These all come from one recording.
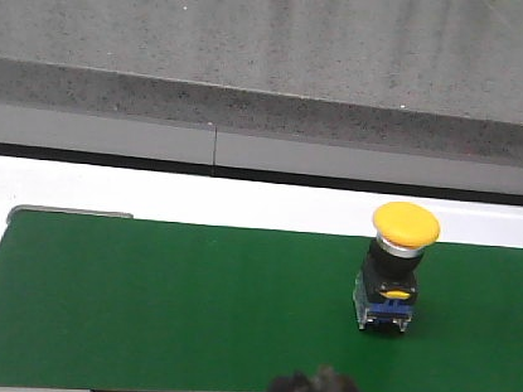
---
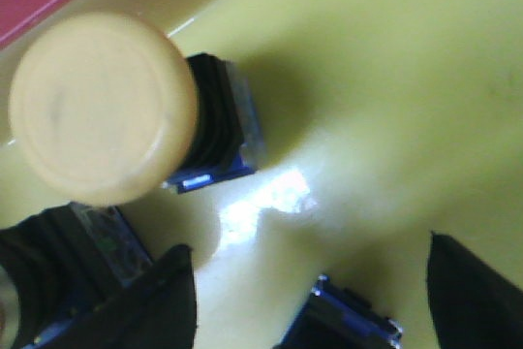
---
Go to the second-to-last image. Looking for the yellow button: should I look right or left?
right
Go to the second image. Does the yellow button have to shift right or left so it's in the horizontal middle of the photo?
right
